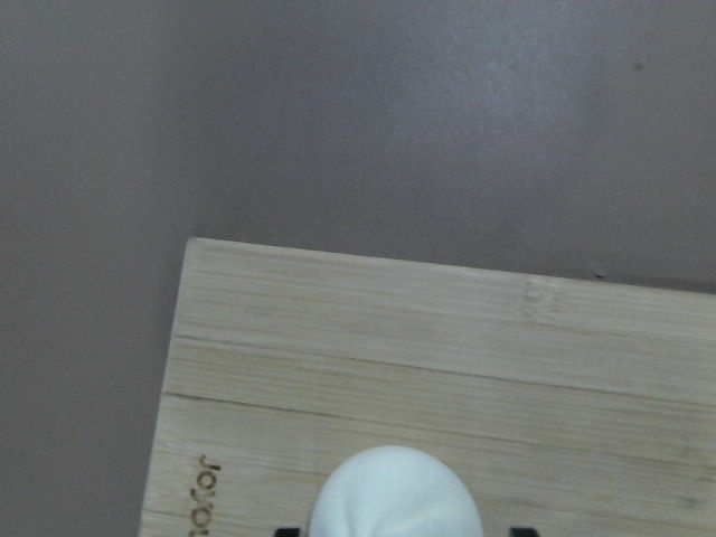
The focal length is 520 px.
Comparing how far the surface at 378,467 and the surface at 606,22 are from the camera, the nearer is the surface at 378,467.
Comparing how far the surface at 629,366 and the surface at 499,141 are from the camera, the nearer is the surface at 629,366.
Going straight from the surface at 629,366 to the surface at 122,333 covers 210mm.
The camera sees the surface at 414,380 at a depth of 202mm.
Along the camera's viewing axis, the surface at 122,333 is 227mm out.
